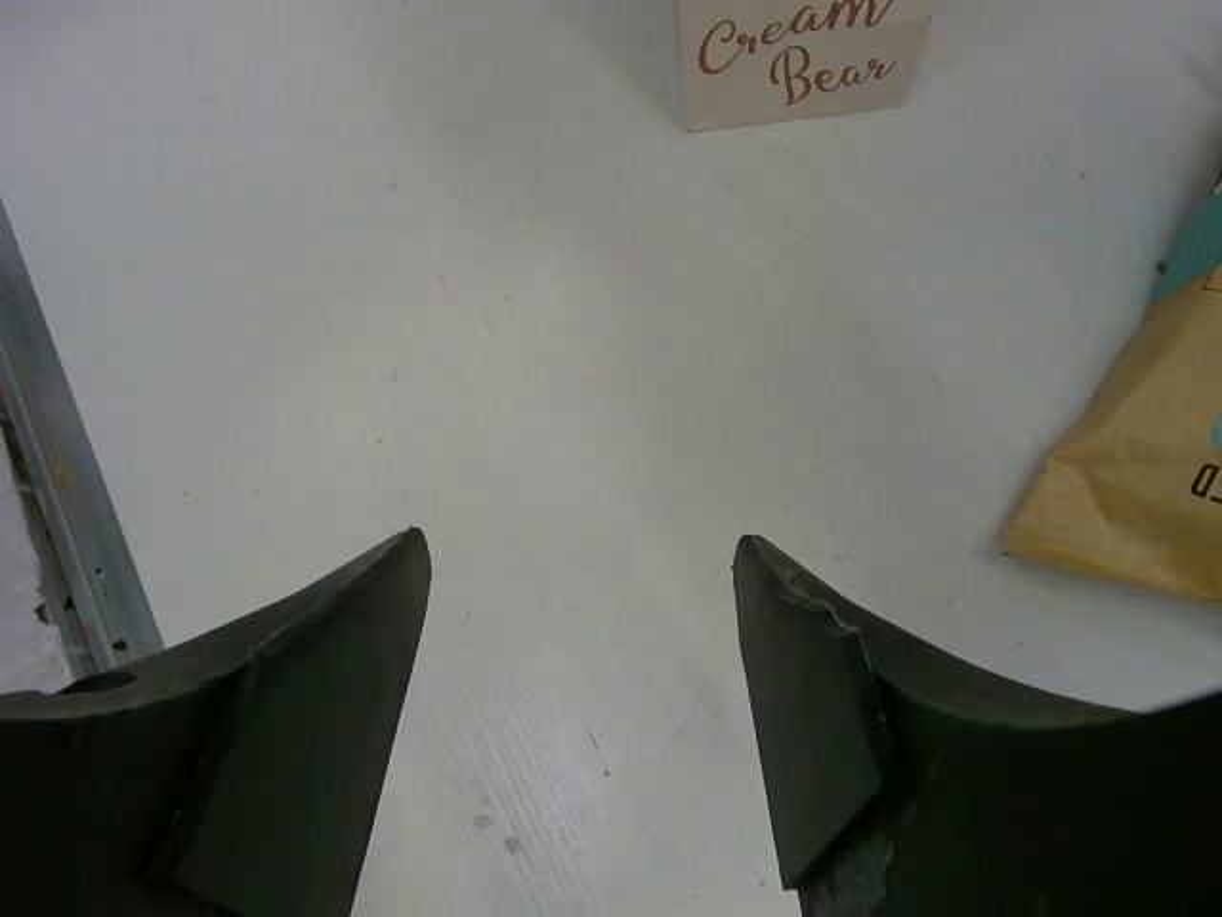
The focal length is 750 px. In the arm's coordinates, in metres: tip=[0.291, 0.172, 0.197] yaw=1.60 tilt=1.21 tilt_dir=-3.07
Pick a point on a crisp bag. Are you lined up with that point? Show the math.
Crisp bag: pixel (1121, 505)
Spot straight below the gripper: (644, 640)
Error right in the image ≈ 0.186 m
Error up in the image ≈ 0.047 m
Image right, in the arm's axes = (cos(yaw), sin(yaw)) = (cos(1.60), sin(1.60)) = (-0.029, 1.000)
Image up, in the arm's axes = (-sin(yaw), cos(yaw)) = (-1.000, -0.029)
Move = error right * image right + error up * image up = 0.186 * (-0.029, 1.000) + 0.047 * (-1.000, -0.029) = (-0.052, 0.185) m
Goal = tip + move = (0.291, 0.172) + (-0.052, 0.185) = (0.239, 0.357) m
Length of the move = sqrt((-0.052)^2 + 0.185^2) = 0.192 m
Lined up (within 0.02 m)? 0.192 >= 0.02, so no
